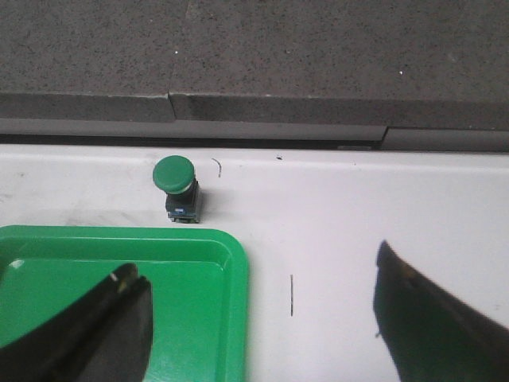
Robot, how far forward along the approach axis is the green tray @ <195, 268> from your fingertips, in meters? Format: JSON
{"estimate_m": 0.229}
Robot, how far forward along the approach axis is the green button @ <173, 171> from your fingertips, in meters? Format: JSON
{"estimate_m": 0.235}
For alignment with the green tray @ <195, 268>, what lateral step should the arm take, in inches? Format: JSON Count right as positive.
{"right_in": -2.4}
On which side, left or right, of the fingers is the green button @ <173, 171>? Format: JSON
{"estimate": "left"}
